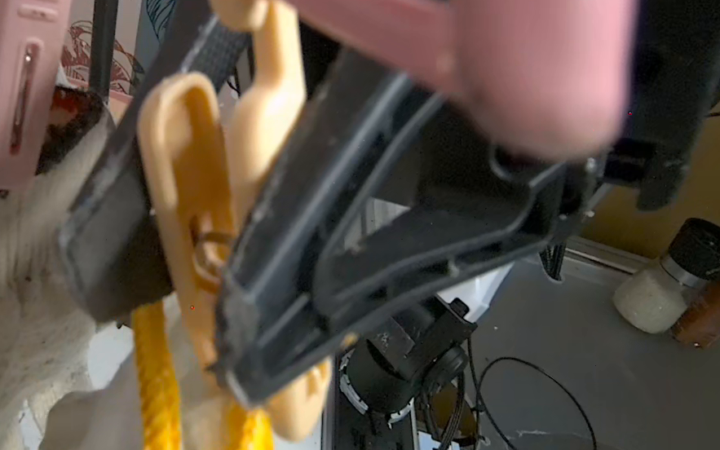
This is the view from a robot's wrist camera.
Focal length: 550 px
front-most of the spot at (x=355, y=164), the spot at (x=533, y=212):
spot at (x=355, y=164)
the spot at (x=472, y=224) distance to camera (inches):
4.1
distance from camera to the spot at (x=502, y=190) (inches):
4.2
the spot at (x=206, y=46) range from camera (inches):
3.0
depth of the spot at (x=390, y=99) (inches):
2.6
